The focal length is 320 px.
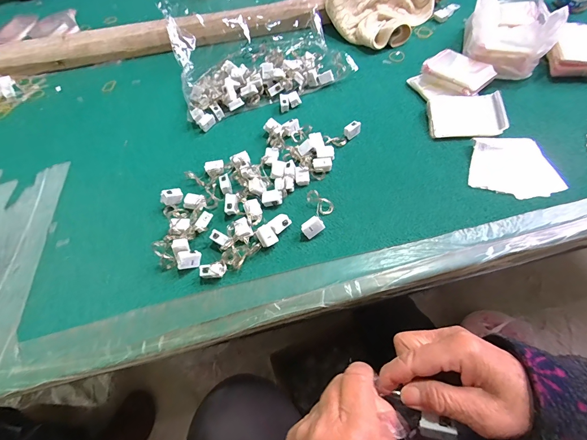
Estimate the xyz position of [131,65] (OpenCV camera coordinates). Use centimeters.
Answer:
(-34.9, -33.8, 72.0)

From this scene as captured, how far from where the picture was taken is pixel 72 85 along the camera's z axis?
0.713 meters

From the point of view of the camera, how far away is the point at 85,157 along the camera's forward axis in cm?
57.6

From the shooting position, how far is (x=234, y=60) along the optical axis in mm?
647

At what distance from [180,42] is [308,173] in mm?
435

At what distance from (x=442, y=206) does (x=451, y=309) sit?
592 mm

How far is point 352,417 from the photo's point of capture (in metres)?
0.211

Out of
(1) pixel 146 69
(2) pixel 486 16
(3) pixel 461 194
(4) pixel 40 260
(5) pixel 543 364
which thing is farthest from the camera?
(1) pixel 146 69

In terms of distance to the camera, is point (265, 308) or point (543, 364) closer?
point (543, 364)

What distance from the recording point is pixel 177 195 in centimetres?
47.8

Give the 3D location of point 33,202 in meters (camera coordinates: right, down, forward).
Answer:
(-0.400, -0.028, 0.529)

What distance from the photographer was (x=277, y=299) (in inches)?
15.17

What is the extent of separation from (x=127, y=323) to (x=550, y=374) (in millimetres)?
422

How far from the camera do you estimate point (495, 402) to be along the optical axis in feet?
0.707

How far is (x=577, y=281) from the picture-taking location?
2.839 ft

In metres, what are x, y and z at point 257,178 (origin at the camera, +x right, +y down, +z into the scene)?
(-0.049, -0.060, 0.463)

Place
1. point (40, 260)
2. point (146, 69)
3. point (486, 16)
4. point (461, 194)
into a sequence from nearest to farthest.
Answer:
point (461, 194), point (40, 260), point (486, 16), point (146, 69)

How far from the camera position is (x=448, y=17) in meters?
0.659

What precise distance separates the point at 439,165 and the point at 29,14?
1.197 metres

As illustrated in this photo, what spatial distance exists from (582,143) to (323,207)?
401 millimetres

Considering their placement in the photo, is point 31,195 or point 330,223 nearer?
point 330,223

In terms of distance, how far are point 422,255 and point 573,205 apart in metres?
0.216

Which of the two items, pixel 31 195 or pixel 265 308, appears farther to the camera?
pixel 31 195
